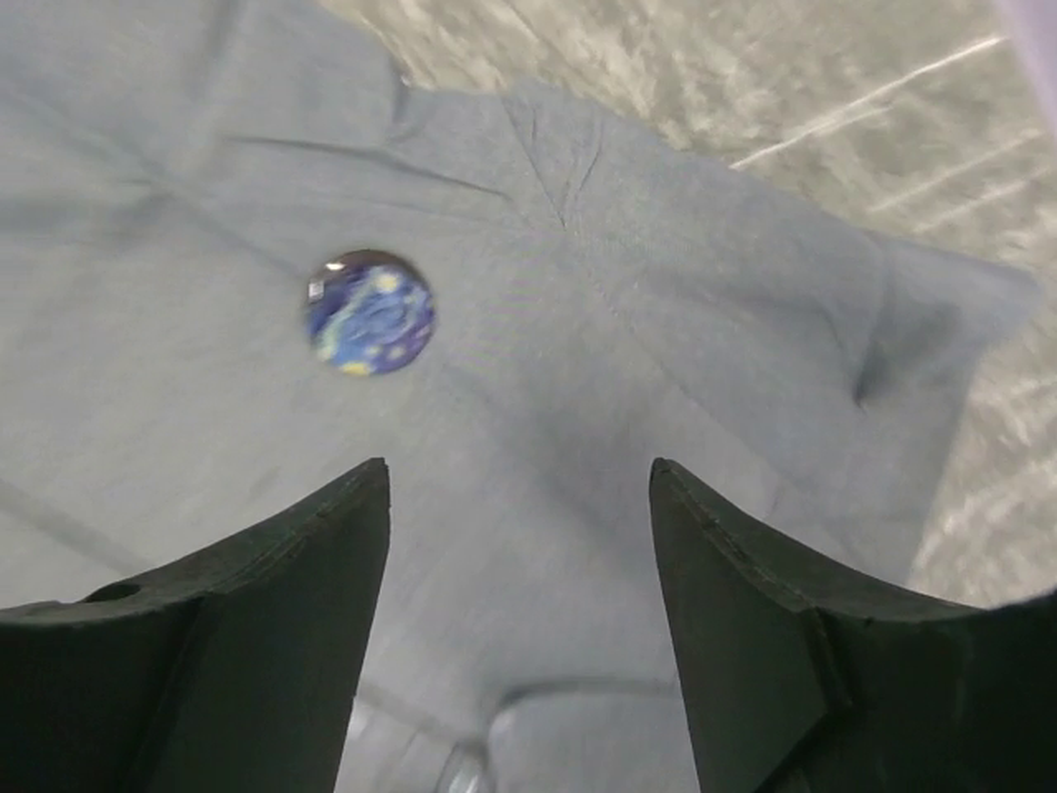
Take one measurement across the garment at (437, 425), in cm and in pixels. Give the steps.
Actual size ≈ 23.8 cm
Opposite edges: (363, 674), (539, 85)
Apparent size = √((539 - 363)² + (674 - 85)²) = 615 px
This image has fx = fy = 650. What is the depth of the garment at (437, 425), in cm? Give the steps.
Distance = focal length × actual size / apparent size = 650 × 23.8 / 615 = 25.2 cm
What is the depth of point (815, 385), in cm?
28.5
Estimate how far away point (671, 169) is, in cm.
24.8
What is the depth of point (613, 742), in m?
0.303
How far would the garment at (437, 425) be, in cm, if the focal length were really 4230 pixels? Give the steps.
Distance = focal length × actual size / apparent size = 4230 × 23.8 / 615 = 163.7 cm
